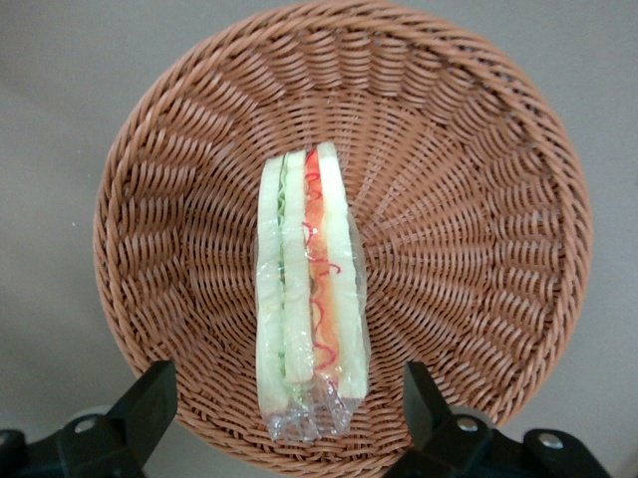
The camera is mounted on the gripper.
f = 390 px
Q1. Is the sandwich near column 306, row 289 more in the foreground than the basket near column 478, row 198? Yes or no?
A1. Yes

Q2. Depth reading at pixel column 514, row 354?
A2. 9.6 inches

Q3. Depth order question: does pixel column 422, row 135 come after pixel column 331, row 34 going away from the camera? Yes or no?
A3. Yes

Q4. Pixel column 48, row 77 — depth?
A4. 10.3 inches

Q5. Determine whether pixel column 419, row 175 is located at a distance greater than 6 inches from the camera. Yes or no?
A5. Yes

Q6. Could you estimate how far pixel column 250, row 250 is from the camera?
A6. 10.5 inches

Q7. What distance separates pixel column 239, row 112 from the camera?
A7. 9.7 inches

